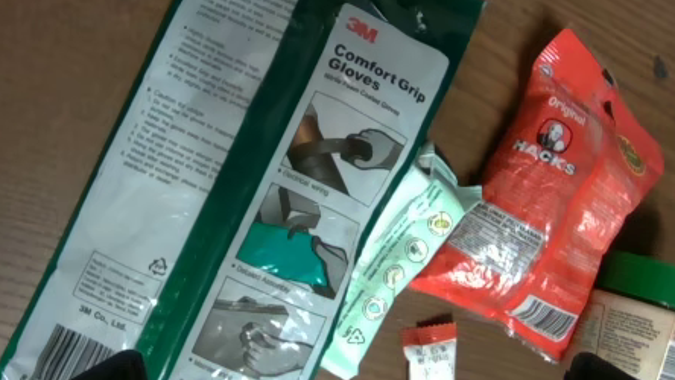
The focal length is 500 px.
Question: How much distance separates the camera from the spot at pixel (285,347)? (in mm)
Answer: approx. 228 mm

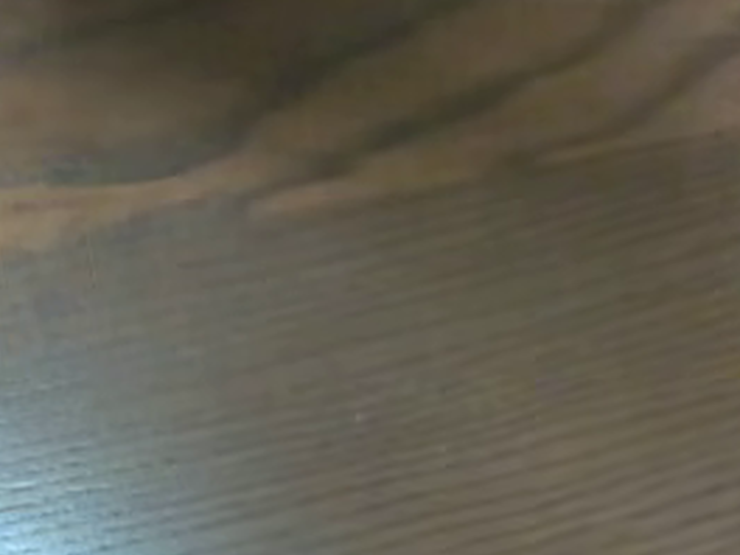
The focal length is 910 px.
Question: How much distance separates the camera from the spot at pixel (578,26)? (in mm)
Answer: approx. 253 mm

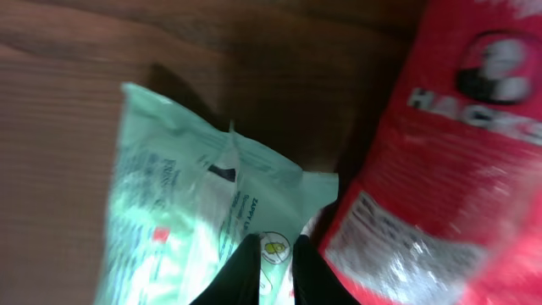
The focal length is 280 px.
Question: How much distance separates the camera from the spot at pixel (388,287)? (in mm)
Answer: approx. 93 mm

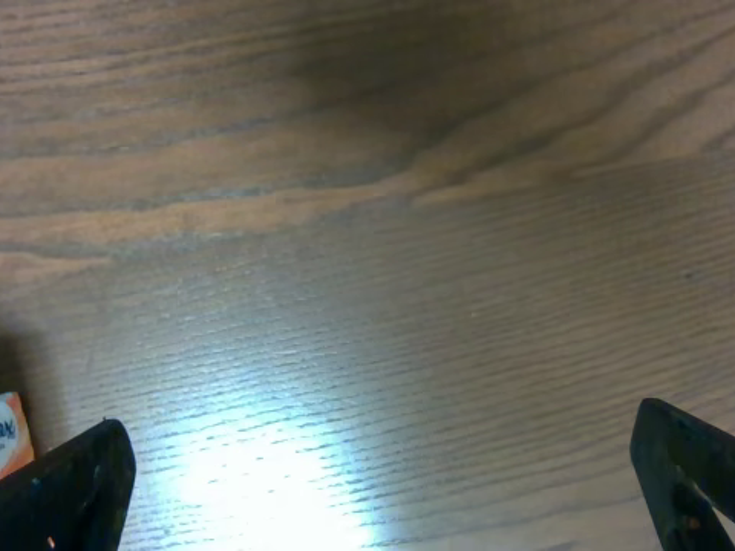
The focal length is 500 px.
Question: How much distance separates the camera from the spot at pixel (164,26)? (in mm)
Answer: approx. 213 mm

